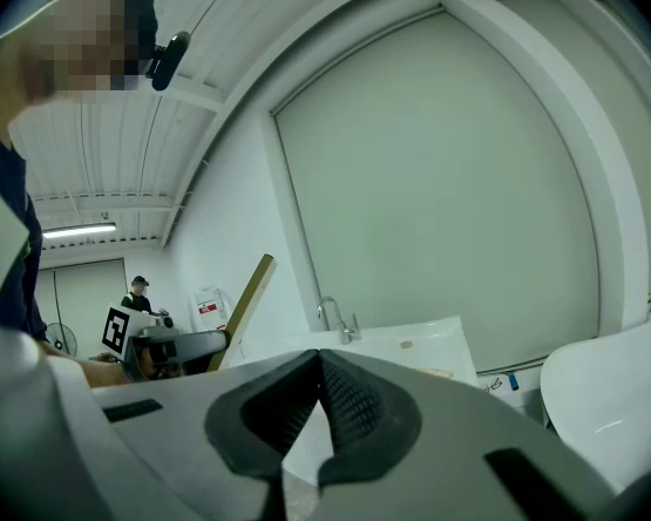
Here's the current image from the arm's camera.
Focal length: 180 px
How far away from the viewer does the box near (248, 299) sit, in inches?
The depth is 7.5 inches.
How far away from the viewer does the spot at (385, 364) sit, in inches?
The depth is 3.1 inches.
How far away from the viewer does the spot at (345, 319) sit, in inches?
The depth is 40.5 inches.
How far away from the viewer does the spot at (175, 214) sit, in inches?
The depth is 89.8 inches.
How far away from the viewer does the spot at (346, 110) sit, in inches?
The depth is 34.5 inches.
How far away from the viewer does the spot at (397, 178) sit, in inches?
The depth is 31.2 inches.
